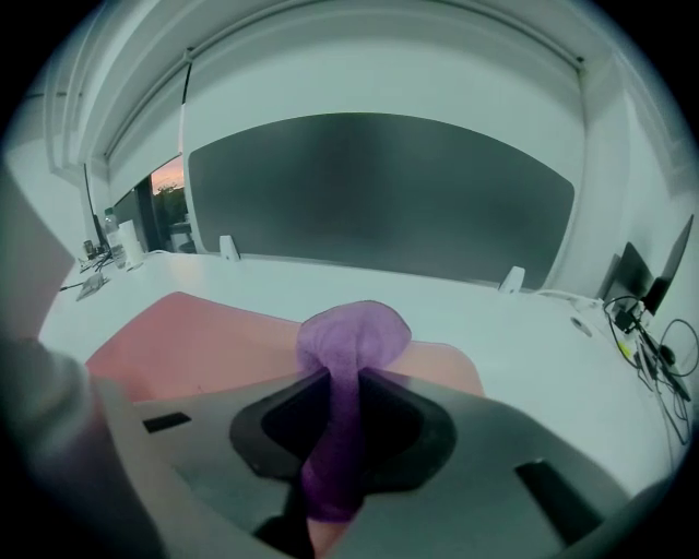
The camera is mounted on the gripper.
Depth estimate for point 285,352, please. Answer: Point 285,352 appears at a camera distance of 0.14 meters.
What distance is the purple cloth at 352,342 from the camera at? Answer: The camera is separated from the purple cloth at 352,342 by 0.11 meters.
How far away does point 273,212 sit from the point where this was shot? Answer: Point 273,212 sits 0.26 meters from the camera.
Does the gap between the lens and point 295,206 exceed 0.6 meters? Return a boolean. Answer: False
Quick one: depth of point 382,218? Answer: The range from the camera to point 382,218 is 0.24 meters.
